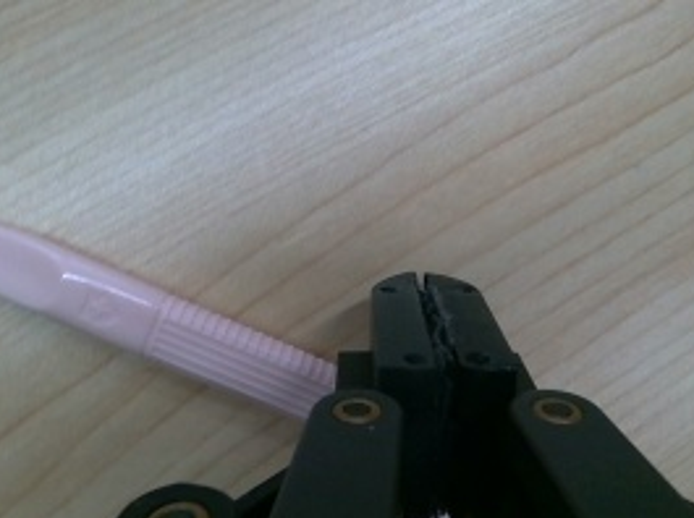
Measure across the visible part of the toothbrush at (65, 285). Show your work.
Actual size ≈ 1.2 cm
Edge pixels: (53, 315), (79, 255)
Apparent size = √((79 − 53)² + (315 − 255)²) = 65 px
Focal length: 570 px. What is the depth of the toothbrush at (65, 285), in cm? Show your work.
Distance = focal length × actual size / apparent size = 570 × 1.2 / 65 = 10.5 cm
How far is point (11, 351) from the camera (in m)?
0.102
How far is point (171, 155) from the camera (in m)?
0.103
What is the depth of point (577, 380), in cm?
12.1
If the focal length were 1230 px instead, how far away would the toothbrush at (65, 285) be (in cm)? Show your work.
Distance = focal length × actual size / apparent size = 1230 × 1.2 / 65 = 22.7 cm
